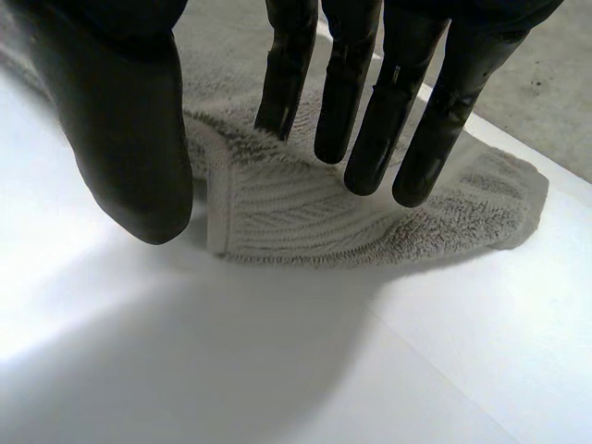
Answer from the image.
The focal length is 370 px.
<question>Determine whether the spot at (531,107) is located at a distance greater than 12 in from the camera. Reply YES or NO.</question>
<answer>YES</answer>
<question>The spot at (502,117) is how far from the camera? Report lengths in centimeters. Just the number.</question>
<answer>56.3</answer>
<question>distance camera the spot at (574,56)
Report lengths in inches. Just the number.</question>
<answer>19.4</answer>
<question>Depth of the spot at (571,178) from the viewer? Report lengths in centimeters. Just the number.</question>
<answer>50.7</answer>
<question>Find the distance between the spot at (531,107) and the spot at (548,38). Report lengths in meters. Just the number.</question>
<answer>0.093</answer>
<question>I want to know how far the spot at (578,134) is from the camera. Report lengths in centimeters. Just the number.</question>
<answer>51.6</answer>
